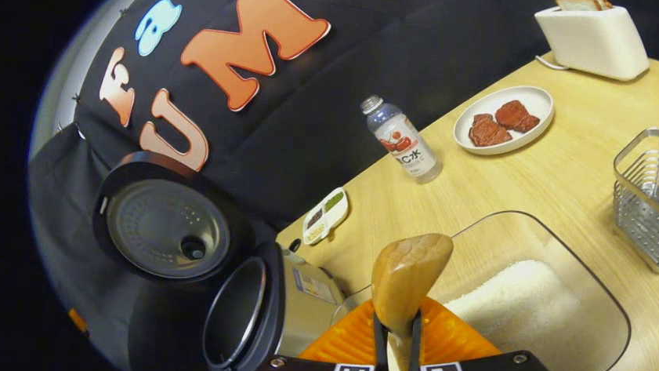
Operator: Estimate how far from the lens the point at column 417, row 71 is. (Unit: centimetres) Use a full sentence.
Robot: In this image, the depth of the point at column 417, row 71 is roughly 53.7 cm.
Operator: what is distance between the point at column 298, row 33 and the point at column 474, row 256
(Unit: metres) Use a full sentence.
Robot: The estimated distance from the point at column 474, row 256 to the point at column 298, row 33 is 0.636 m.
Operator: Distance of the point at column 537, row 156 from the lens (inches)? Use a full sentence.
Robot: In camera coordinates, the point at column 537, row 156 has a depth of 10.4 in.
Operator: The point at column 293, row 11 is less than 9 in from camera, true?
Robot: no
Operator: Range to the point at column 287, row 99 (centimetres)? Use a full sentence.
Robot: The point at column 287, row 99 has a depth from the camera of 62.0 cm.
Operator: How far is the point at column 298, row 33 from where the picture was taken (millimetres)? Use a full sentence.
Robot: The depth of the point at column 298, row 33 is 511 mm.
